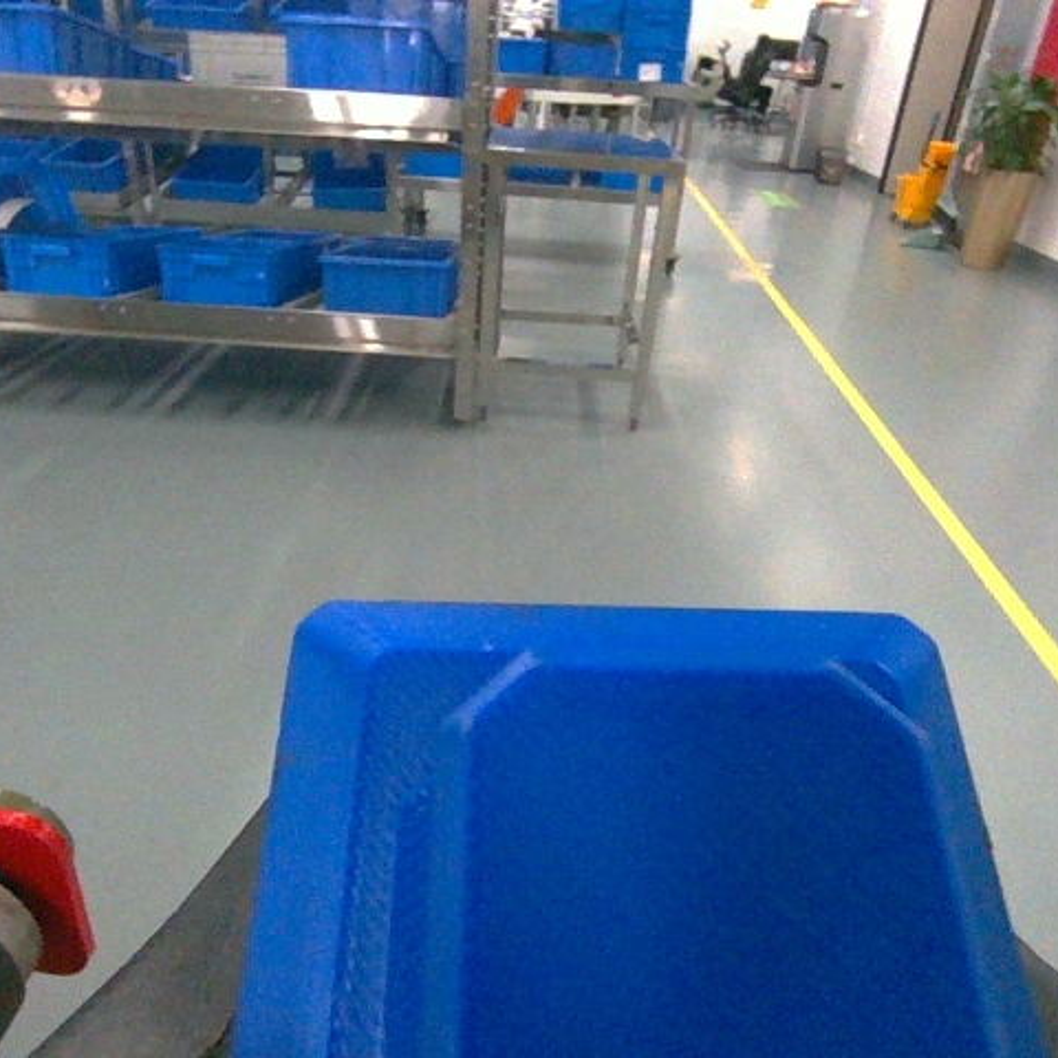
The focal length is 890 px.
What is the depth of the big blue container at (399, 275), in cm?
242.1
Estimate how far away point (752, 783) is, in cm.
6.3
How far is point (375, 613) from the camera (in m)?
0.070
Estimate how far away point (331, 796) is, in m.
0.065
